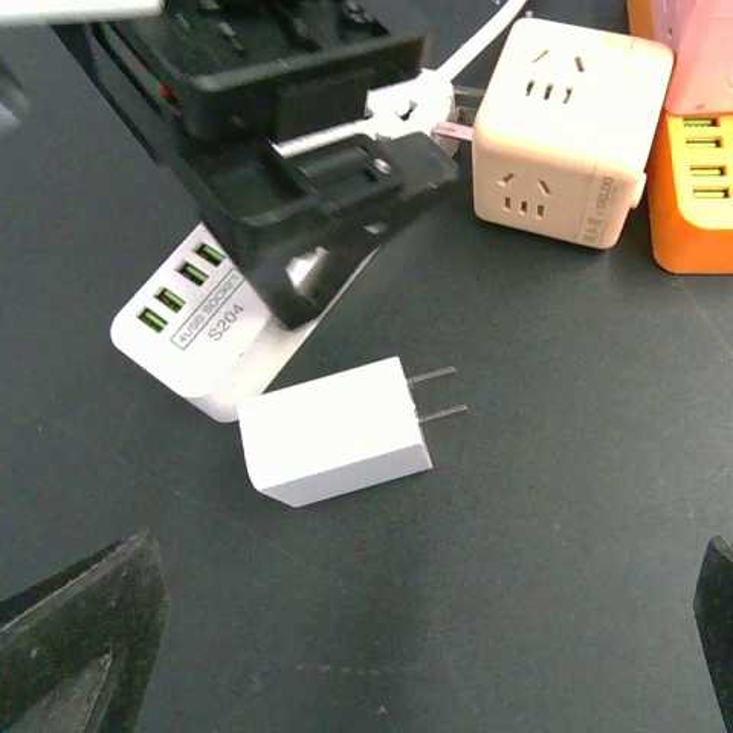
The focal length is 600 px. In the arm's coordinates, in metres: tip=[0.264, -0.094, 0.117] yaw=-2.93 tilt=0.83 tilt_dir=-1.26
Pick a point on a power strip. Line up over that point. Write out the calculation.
Power strip: pixel (194, 327)
Where the gripper would land: (472, 593)
Offset right in the image ≈ -0.093 m
Offset up in the image ≈ 0.085 m
Image right, in the arm's axes = (cos(yaw), sin(yaw)) = (cos(-2.93), sin(-2.93)) = (-0.978, -0.210)
Image up, in the arm's axes = (-sin(yaw), cos(yaw)) = (0.210, -0.978)
Move = offset right × image right + offset up × image up = -0.093 × (-0.978, -0.210) + 0.085 × (0.210, -0.978) = (0.109, -0.064) m
New position = tip + move = (0.264, -0.094) + (0.109, -0.064) = (0.373, -0.158) m
Length of the move = √(0.109² + (-0.064)²) = 0.126 m
Already lined up (within 0.02 m)? 0.126 ≥ 0.02, so no
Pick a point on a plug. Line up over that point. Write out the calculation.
Plug: pixel (561, 141)
Where the gripper would land: (472, 593)
Offset right in the image ≈ 0.034 m
Offset up in the image ≈ 0.135 m
Image right, in the arm's axes = (cos(yaw), sin(yaw)) = (cos(-2.93), sin(-2.93)) = (-0.978, -0.210)
Image up, in the arm's axes = (-sin(yaw), cos(yaw)) = (0.210, -0.978)
Move = offset right × image right + offset up × image up = 0.034 × (-0.978, -0.210) + 0.135 × (0.210, -0.978) = (-0.005, -0.139) m
New position = tip + move = (0.264, -0.094) + (-0.005, -0.139) = (0.259, -0.233) m
Length of the move = √((-0.005)² + (-0.139)²) = 0.139 m
Already lined up (within 0.02 m)? 0.139 ≥ 0.02, so no
